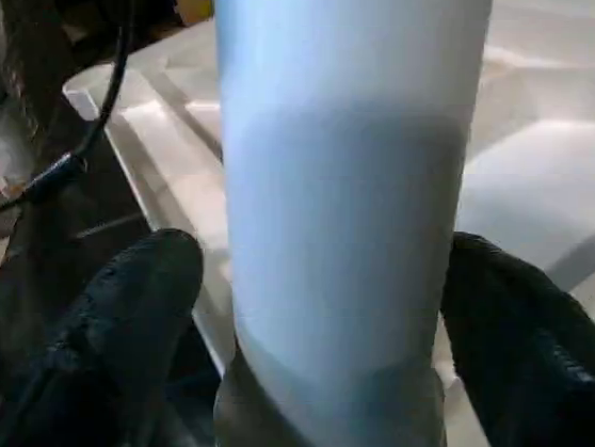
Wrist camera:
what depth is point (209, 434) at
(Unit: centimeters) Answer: About 17.0 cm
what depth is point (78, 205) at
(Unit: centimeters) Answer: About 30.3 cm
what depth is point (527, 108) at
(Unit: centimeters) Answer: About 26.8 cm
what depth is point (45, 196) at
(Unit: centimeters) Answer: About 31.3 cm
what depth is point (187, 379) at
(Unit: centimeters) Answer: About 18.9 cm
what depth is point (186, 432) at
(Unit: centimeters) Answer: About 17.3 cm
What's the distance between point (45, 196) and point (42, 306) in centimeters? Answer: About 11.3 cm
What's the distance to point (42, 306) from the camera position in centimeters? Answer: About 23.6 cm
